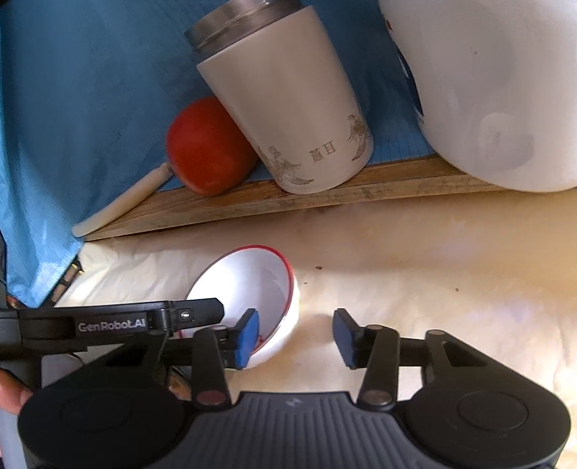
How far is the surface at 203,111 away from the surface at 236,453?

18.4 cm.

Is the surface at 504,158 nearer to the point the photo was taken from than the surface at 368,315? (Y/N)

Y.

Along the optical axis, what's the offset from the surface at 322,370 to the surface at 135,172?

16.2 cm.

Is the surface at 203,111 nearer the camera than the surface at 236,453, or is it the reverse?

The surface at 236,453.

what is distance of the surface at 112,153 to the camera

29.1 cm.

